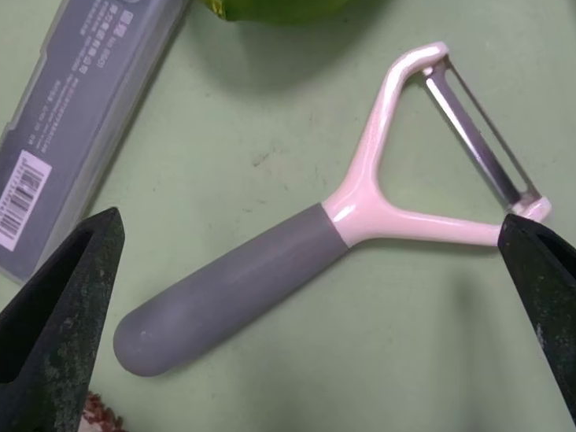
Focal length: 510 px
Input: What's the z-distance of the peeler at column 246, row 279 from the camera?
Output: 15.8 centimetres
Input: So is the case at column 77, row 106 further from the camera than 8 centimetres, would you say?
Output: yes
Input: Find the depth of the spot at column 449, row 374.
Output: 16.2 centimetres
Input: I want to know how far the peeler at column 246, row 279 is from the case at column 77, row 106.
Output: 8.3 centimetres
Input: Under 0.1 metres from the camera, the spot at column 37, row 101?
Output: no
